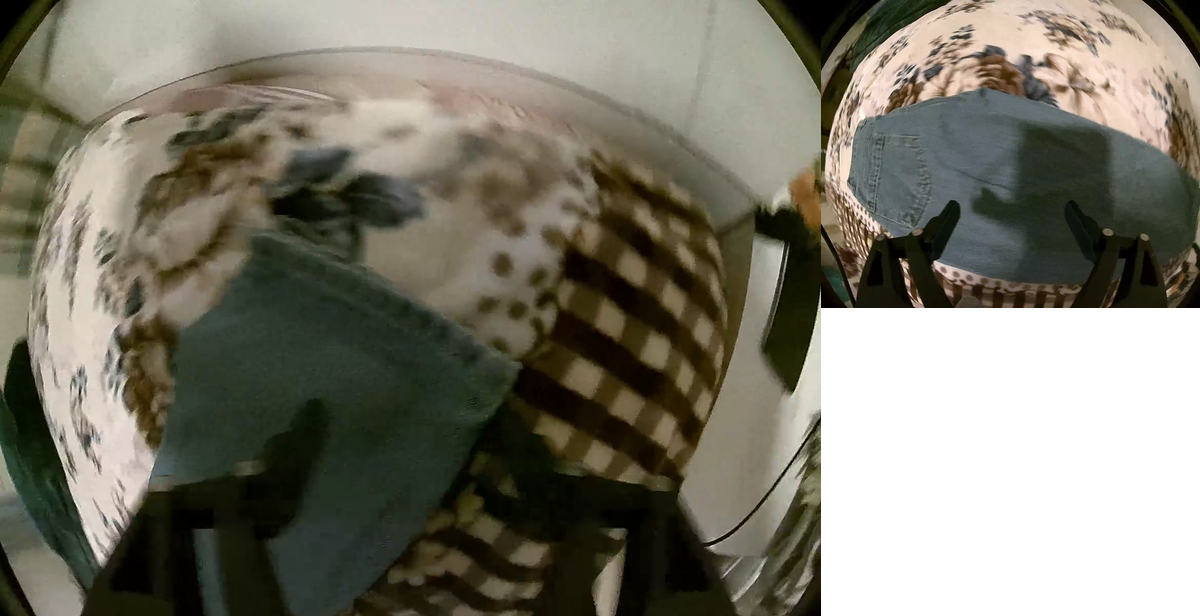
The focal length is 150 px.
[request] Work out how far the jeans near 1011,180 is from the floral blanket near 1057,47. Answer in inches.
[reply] approx. 10.3 inches
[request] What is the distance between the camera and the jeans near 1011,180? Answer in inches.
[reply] approx. 6.7 inches
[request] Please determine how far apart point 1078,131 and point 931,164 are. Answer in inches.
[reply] approx. 8.1 inches
